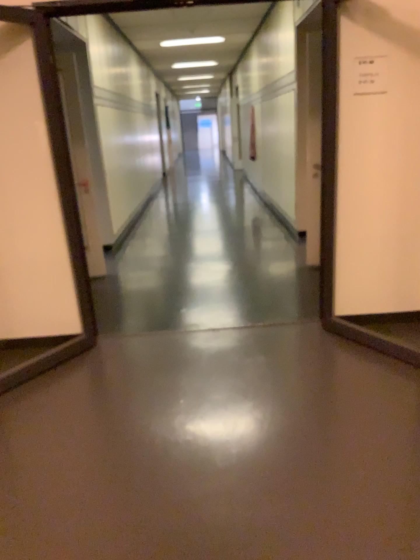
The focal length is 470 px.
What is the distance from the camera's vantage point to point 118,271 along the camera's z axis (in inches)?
196

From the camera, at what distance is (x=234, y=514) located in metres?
1.86

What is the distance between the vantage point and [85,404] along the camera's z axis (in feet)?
8.73

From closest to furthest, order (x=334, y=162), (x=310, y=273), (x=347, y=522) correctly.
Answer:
(x=347, y=522) < (x=334, y=162) < (x=310, y=273)

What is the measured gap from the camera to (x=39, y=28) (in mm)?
2799

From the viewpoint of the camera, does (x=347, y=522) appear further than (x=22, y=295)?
No

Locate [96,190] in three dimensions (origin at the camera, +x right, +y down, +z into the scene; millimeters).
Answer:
(-1185, -877, 4957)

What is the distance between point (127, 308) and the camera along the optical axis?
4.02 m

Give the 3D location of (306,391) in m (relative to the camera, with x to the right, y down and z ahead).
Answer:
(0.54, 0.66, 2.64)

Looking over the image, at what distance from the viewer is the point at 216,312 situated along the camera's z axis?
383cm

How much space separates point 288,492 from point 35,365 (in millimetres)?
1818

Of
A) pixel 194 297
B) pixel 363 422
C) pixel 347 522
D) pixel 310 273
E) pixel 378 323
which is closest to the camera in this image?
pixel 347 522

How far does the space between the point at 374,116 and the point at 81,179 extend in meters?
2.86

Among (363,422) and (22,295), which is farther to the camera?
(22,295)

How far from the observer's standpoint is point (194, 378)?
9.44 ft

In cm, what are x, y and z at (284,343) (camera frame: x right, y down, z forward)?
(52, 48, 325)

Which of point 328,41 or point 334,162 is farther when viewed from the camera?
point 334,162

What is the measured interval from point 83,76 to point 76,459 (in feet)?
12.0

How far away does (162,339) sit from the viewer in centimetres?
344

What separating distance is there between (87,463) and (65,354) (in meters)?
1.15

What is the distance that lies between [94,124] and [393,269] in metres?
3.35

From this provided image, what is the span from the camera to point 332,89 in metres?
2.94

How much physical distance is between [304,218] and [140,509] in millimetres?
3370
